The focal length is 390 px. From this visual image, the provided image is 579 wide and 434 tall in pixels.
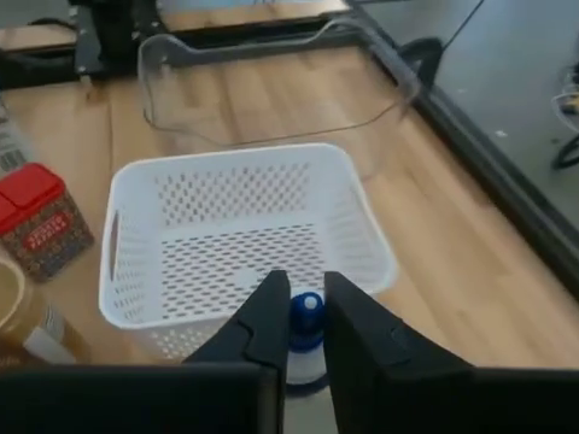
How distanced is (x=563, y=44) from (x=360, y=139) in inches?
109.53

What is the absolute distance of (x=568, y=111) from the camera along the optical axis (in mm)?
2022

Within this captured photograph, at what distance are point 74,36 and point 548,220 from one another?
69.9cm

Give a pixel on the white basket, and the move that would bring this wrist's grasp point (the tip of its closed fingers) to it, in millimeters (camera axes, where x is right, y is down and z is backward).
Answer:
(240, 241), offset (-53, 5, -264)

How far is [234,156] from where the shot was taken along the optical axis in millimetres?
334

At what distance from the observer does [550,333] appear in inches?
13.32

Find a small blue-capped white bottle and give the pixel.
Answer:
(305, 332)

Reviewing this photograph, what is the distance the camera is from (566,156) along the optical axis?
1766 mm

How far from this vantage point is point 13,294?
22.3 centimetres

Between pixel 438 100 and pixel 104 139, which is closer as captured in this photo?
pixel 104 139

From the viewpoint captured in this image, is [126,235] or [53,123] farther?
[53,123]

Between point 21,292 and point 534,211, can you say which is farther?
point 534,211

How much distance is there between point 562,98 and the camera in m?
2.08

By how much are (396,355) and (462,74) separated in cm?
251.0

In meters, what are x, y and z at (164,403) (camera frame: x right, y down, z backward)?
(-0.011, 0.016, -0.034)

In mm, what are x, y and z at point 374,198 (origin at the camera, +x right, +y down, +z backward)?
(91, -20, -425)

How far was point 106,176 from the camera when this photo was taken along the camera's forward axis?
42.0cm

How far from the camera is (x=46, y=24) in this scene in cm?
62.7

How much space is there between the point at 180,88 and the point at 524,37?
9.079ft
